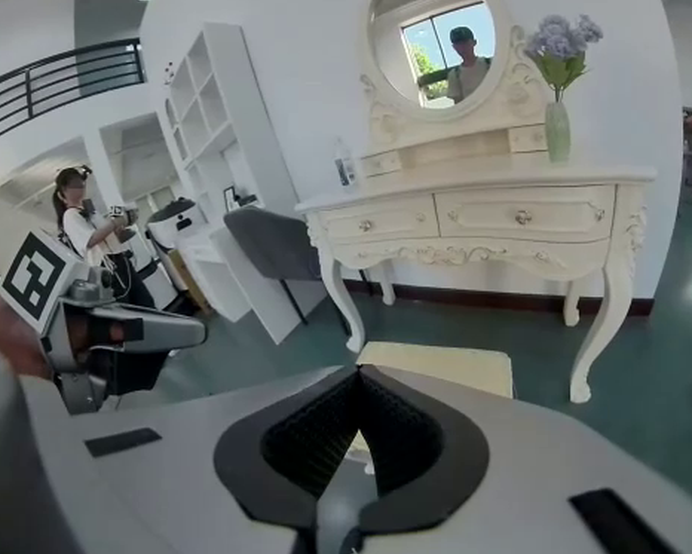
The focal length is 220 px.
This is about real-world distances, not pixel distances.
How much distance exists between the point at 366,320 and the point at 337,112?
43.28 inches

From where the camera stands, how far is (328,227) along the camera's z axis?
715 millimetres

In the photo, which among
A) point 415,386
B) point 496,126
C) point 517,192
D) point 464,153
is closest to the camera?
point 415,386

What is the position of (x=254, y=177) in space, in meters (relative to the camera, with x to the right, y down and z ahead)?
(-0.521, -0.542, 1.142)

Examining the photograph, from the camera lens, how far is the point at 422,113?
66.6 centimetres

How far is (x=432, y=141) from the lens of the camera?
0.650 m

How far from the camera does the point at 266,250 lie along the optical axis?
3.146 ft

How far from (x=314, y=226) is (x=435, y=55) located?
30.84 inches

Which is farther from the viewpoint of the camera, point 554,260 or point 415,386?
point 554,260

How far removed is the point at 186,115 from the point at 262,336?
5.376ft

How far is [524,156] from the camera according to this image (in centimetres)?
43.0

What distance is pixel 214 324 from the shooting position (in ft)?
5.818

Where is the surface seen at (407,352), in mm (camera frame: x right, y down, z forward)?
(142, 181, 508)

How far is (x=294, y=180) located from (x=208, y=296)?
1.180m

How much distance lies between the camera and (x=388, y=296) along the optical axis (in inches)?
50.42

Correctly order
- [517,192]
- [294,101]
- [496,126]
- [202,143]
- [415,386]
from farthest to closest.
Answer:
[202,143] → [294,101] → [496,126] → [517,192] → [415,386]

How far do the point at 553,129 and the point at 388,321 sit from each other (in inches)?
42.71

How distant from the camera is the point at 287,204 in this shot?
4.360ft

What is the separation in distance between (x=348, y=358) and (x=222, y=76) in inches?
64.14

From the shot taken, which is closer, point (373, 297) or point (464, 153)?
point (464, 153)

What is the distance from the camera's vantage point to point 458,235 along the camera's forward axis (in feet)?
1.631

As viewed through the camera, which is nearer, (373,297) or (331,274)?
(331,274)

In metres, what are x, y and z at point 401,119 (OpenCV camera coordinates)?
(0.207, -0.610, 0.724)
